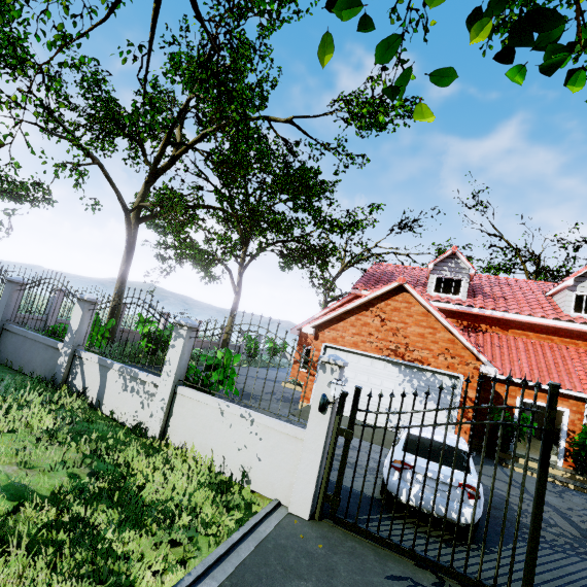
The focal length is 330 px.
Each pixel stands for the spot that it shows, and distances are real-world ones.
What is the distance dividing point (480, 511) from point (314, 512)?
2.80m

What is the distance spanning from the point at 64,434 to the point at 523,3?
11.5 metres

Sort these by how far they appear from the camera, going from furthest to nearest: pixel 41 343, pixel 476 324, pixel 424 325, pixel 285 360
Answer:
pixel 285 360
pixel 476 324
pixel 424 325
pixel 41 343

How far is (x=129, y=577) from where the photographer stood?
3131 millimetres

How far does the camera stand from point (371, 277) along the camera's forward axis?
21.2m

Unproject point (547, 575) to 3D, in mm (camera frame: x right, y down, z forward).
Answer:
(4058, 4521, 5395)

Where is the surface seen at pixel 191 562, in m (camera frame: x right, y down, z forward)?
(-1.18, 3.10, 3.70)

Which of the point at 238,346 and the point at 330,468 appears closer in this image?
the point at 330,468

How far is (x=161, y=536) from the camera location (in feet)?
12.9

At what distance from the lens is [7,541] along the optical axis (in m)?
3.14

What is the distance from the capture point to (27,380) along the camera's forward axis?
7240 millimetres

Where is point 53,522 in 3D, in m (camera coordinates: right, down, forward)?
(-2.67, 2.55, 3.52)

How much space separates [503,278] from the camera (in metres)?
21.1

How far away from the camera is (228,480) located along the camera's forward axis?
5.75 metres

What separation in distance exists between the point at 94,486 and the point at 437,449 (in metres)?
7.73

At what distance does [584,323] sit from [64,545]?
2006 cm

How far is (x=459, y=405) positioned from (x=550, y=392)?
25.1 feet

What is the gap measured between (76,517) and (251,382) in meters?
13.9

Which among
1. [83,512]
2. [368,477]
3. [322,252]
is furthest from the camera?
[322,252]

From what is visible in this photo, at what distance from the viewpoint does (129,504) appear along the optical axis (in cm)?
423

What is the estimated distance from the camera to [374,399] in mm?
12601

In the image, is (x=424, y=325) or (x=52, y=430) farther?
(x=424, y=325)

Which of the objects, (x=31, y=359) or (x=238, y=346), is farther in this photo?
(x=238, y=346)
